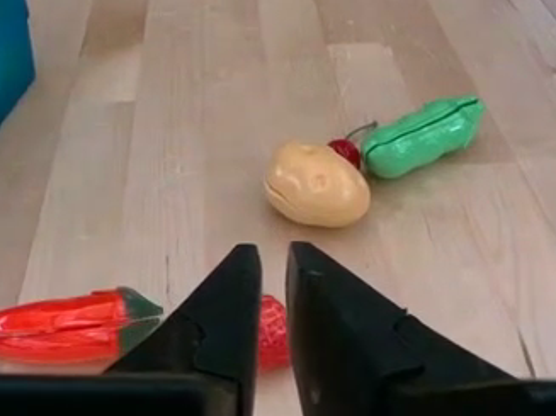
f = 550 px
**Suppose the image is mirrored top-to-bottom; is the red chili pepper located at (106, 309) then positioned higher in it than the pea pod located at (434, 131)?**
yes

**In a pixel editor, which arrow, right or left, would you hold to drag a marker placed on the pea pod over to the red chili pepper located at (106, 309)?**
left

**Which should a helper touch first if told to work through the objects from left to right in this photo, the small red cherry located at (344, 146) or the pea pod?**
the small red cherry

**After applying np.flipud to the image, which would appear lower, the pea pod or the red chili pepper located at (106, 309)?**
the pea pod

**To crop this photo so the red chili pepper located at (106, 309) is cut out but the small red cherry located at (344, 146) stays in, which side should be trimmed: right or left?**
left

